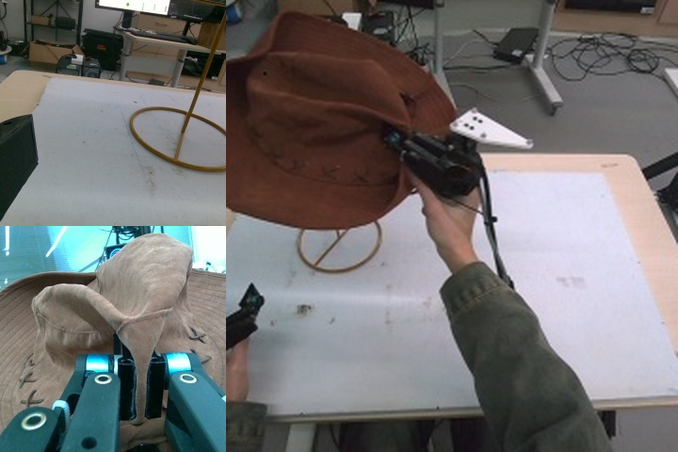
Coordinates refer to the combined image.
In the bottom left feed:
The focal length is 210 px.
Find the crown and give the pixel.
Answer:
[140,343]

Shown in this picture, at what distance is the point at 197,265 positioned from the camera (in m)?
2.763

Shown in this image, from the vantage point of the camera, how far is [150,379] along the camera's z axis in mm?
91

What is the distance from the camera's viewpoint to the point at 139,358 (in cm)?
9.0

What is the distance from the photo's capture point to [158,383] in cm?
9.1

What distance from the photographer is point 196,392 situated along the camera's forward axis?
0.069 metres

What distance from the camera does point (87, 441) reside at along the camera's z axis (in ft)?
0.169

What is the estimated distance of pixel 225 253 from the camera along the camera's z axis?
3079 mm
